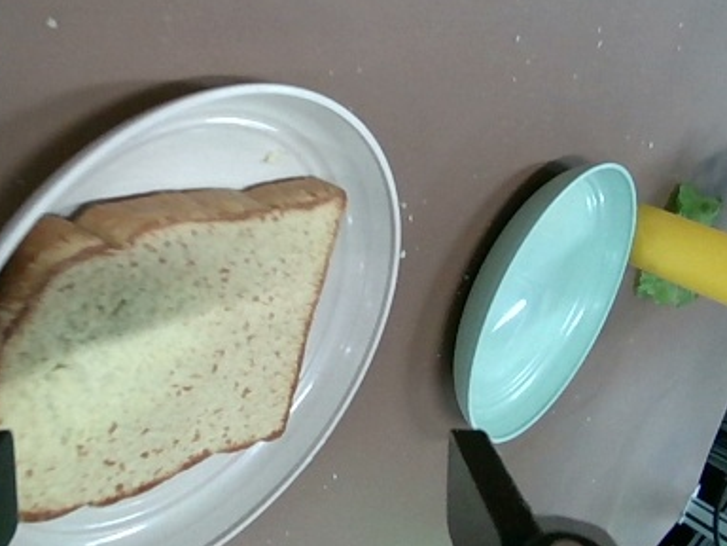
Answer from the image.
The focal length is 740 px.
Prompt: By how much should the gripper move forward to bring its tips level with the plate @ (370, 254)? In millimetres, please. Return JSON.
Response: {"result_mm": 165}

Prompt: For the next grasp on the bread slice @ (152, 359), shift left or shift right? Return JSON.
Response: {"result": "left"}

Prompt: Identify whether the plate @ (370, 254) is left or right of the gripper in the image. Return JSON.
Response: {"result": "right"}

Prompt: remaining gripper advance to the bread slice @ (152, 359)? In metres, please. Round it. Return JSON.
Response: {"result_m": 0.09}

